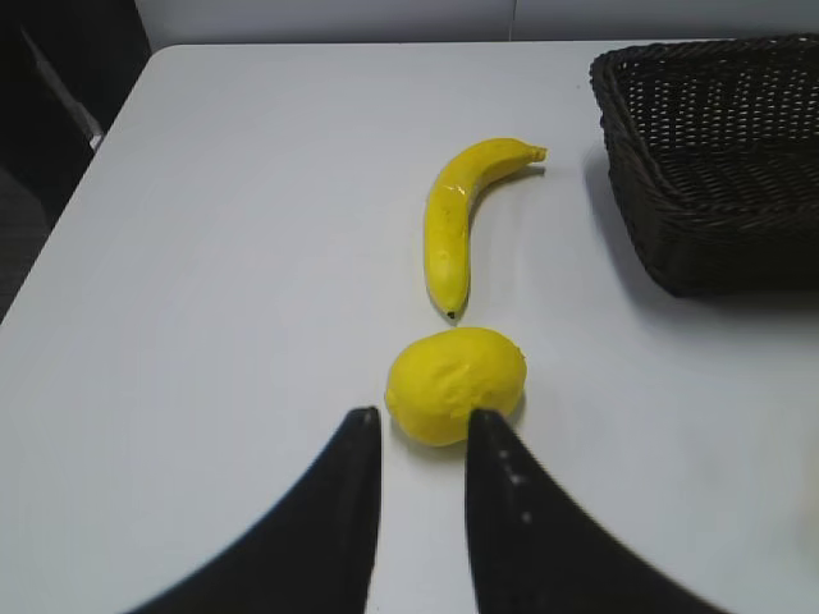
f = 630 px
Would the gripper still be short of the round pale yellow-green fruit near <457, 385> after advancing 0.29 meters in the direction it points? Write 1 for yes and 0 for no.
0
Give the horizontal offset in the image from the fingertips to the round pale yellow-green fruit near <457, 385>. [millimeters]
Right by 21 millimeters.
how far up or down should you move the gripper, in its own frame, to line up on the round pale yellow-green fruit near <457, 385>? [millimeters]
Down by 100 millimeters.
